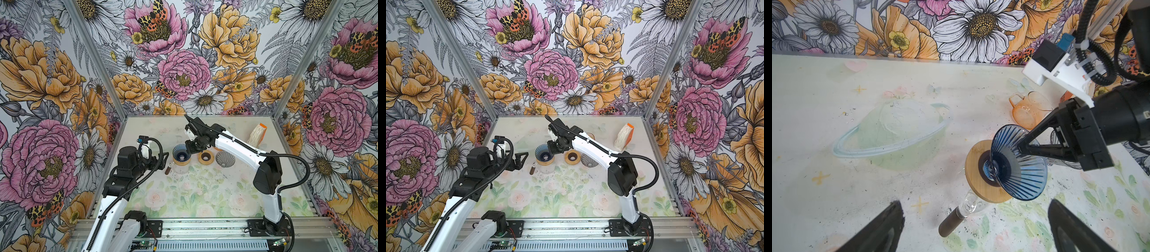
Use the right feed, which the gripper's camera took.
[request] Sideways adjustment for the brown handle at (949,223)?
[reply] 0.04 metres to the left, approximately.
